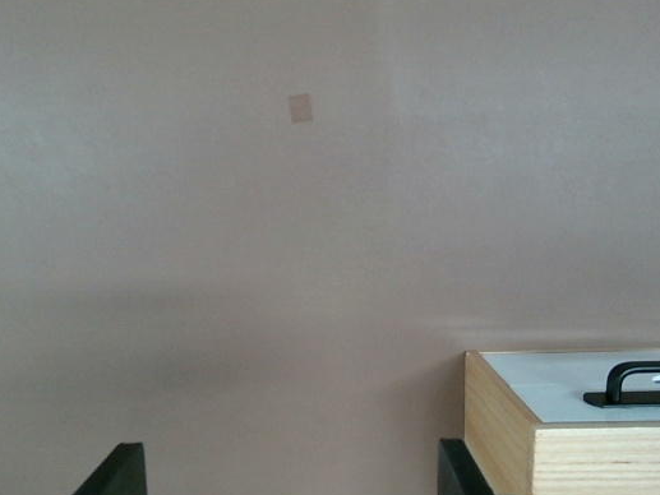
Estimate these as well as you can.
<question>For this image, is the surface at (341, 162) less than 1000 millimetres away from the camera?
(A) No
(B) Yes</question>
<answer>(B) Yes</answer>
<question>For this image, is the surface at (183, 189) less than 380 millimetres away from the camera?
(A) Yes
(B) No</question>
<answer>(B) No</answer>
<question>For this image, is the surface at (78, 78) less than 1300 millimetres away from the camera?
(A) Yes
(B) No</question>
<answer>(A) Yes</answer>
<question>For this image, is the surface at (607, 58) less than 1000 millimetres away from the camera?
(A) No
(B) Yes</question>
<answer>(B) Yes</answer>
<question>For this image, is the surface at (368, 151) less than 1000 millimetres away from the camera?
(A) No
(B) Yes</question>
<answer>(B) Yes</answer>
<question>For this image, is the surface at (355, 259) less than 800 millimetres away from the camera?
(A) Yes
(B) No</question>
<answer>(A) Yes</answer>
